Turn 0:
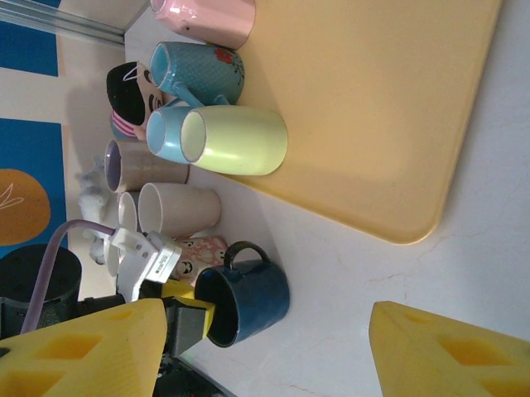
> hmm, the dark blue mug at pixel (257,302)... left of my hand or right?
left
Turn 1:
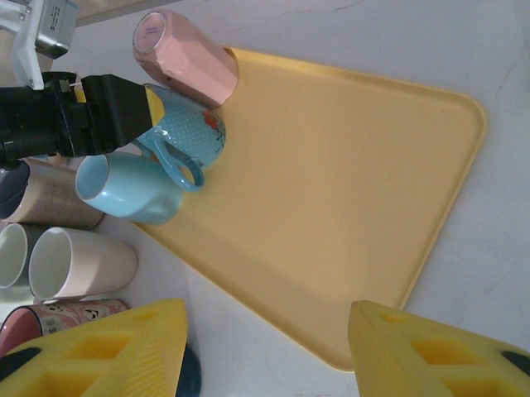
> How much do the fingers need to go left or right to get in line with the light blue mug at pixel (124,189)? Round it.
15 cm left
